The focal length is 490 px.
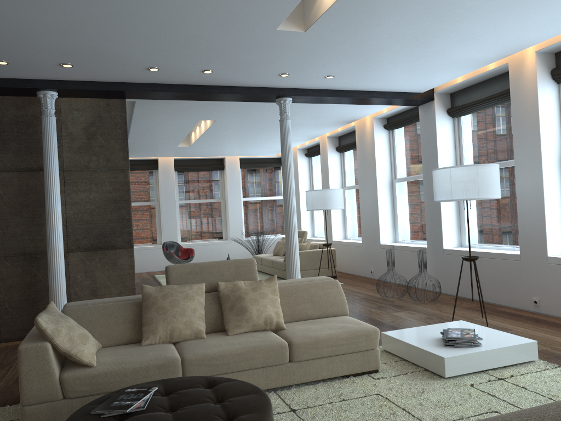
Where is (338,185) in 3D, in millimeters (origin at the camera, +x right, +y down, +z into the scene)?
(1313, -573, 10930)

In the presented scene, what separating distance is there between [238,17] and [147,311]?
252 centimetres

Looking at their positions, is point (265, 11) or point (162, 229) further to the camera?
point (162, 229)

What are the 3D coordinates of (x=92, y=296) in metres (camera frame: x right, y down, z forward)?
(-2.33, 1.06, 6.01)

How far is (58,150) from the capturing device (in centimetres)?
593

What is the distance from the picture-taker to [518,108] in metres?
5.77

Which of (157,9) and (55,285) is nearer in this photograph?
(157,9)

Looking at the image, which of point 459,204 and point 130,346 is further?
point 459,204

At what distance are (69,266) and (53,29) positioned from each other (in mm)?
2925

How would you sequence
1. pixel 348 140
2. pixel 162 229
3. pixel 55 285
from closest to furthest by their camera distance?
pixel 55 285
pixel 348 140
pixel 162 229

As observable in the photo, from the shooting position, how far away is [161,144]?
10.6 metres

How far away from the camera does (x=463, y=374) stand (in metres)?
3.71

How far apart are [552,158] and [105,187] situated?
17.5 ft

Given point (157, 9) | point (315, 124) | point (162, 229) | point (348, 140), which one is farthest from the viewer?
point (162, 229)

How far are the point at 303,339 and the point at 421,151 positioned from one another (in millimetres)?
4823

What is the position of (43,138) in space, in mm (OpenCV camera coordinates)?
(-2757, -830, 5640)

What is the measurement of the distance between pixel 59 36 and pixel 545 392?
15.6 ft

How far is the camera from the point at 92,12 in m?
3.84

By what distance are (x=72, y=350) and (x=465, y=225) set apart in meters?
5.82

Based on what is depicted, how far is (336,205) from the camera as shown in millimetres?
8684

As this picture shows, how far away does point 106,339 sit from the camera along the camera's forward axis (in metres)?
3.67

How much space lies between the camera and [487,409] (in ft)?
10.0

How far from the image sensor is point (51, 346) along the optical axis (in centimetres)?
312
